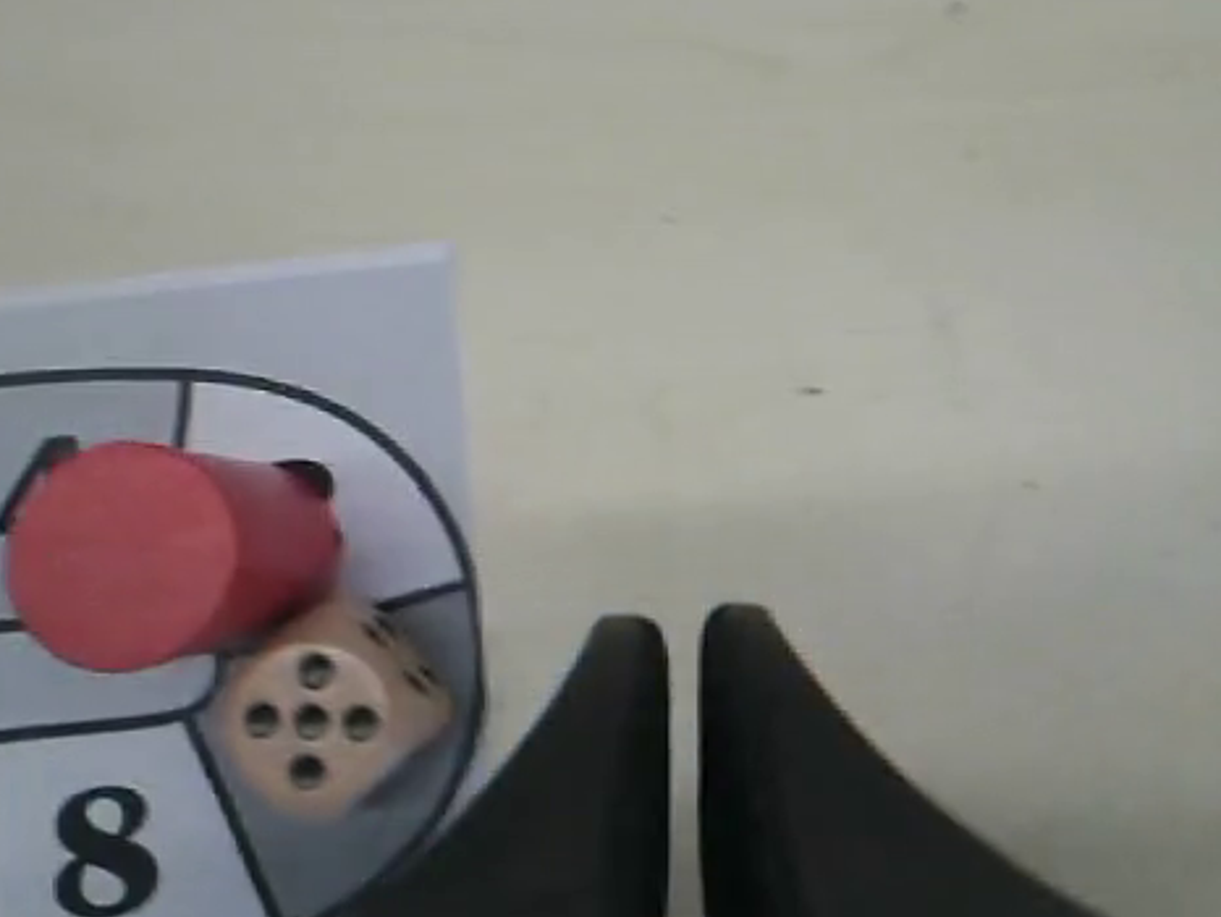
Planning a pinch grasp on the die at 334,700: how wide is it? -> 1.4 inches
